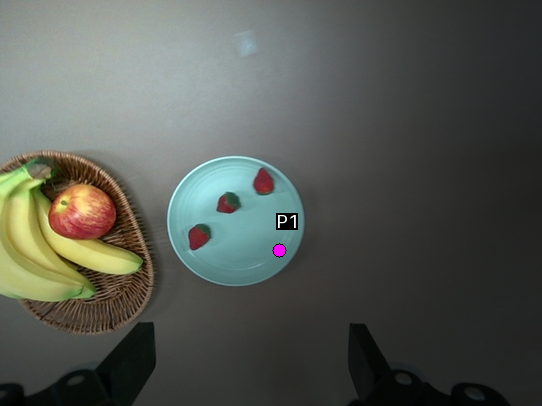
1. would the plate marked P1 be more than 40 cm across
no
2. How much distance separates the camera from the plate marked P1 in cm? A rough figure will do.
50
